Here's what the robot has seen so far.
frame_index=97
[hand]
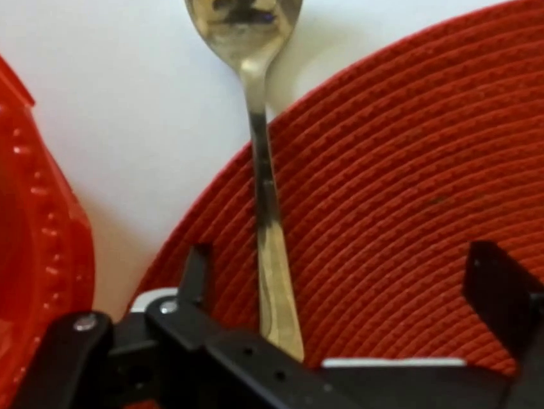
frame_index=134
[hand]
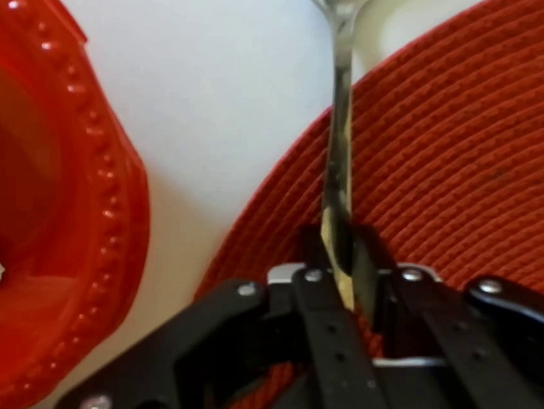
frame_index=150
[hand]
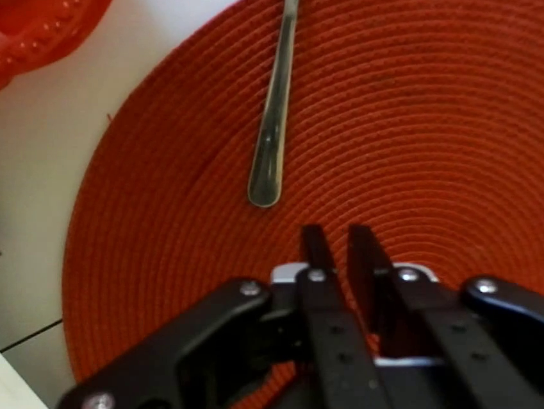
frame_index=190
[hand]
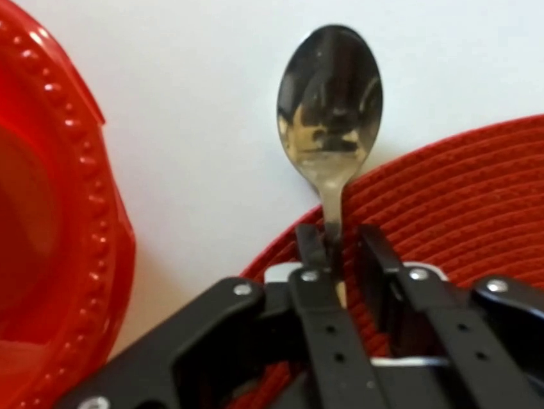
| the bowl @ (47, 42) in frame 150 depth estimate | 15.9 centimeters |
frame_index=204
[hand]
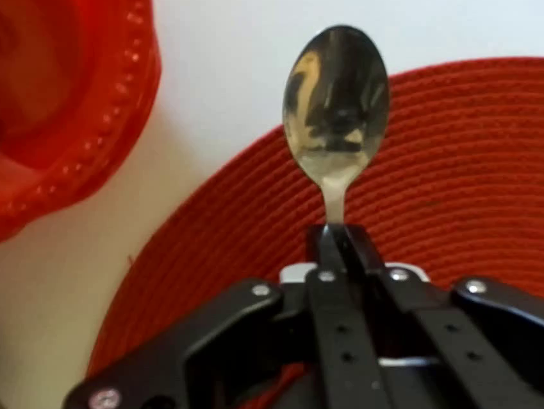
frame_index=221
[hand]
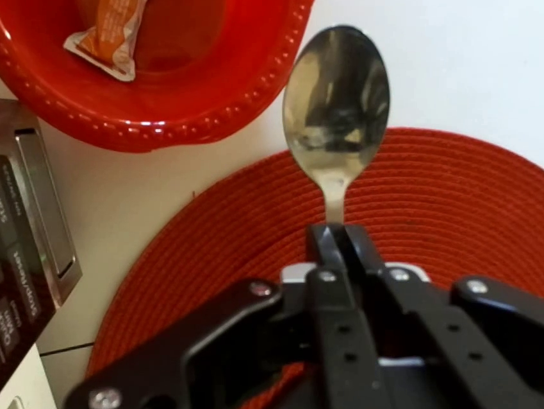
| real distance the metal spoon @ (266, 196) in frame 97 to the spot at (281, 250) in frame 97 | 1.9 centimeters |
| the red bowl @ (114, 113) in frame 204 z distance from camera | 14.2 centimeters |
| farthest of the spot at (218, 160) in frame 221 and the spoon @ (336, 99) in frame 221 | the spot at (218, 160) in frame 221 |
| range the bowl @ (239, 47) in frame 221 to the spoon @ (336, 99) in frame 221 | 8.8 centimeters |
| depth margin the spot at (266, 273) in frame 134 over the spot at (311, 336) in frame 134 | 8.1 centimeters |
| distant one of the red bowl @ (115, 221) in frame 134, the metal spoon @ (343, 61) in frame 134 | the metal spoon |
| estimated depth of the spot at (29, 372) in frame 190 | 13.3 centimeters |
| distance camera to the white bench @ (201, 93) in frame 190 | 17.1 centimeters |
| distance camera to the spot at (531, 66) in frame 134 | 15.8 centimeters |
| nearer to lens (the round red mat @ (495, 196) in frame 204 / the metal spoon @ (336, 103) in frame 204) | the metal spoon |
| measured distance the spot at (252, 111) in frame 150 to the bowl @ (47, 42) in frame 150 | 9.3 centimeters |
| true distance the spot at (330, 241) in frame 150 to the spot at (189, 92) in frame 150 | 10.2 centimeters |
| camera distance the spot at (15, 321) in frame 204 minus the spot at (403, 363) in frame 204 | 10.0 centimeters |
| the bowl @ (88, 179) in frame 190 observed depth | 12.5 centimeters |
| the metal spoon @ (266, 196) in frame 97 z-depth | 15.3 centimeters |
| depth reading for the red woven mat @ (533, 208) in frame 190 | 17.7 centimeters |
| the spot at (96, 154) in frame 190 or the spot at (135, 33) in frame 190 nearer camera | the spot at (96, 154) in frame 190 |
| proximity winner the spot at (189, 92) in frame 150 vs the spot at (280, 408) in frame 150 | the spot at (280, 408) in frame 150 |
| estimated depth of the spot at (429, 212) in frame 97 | 16.8 centimeters |
